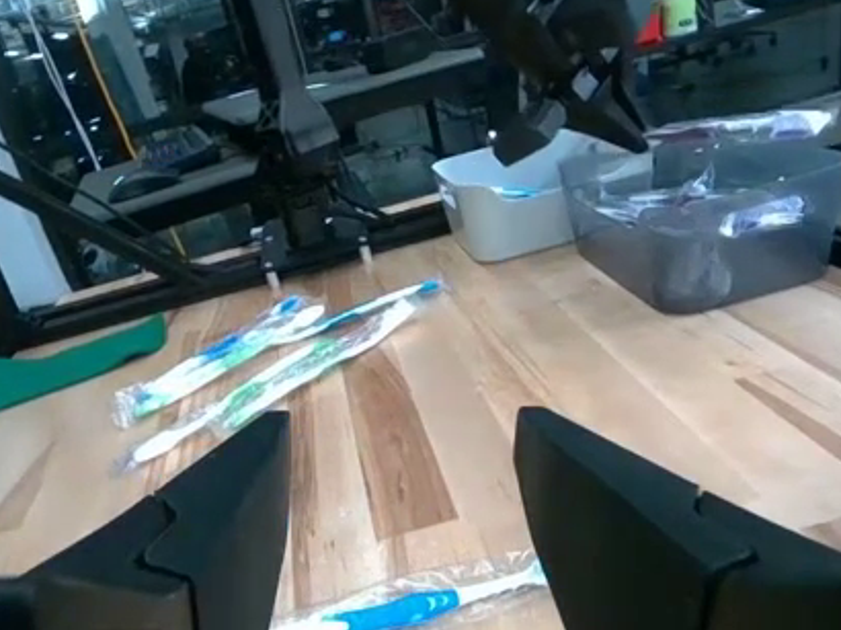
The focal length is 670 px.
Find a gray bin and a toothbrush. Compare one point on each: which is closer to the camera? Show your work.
Gray bin: pixel (692, 269), depth ≈ 45.4 cm
Toothbrush: pixel (341, 626), depth ≈ 29.4 cm
Depths: 29.4 < 45.4
Closer to the camera: toothbrush
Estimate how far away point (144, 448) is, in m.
0.475
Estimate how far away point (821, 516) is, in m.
0.286
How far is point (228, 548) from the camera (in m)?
0.068
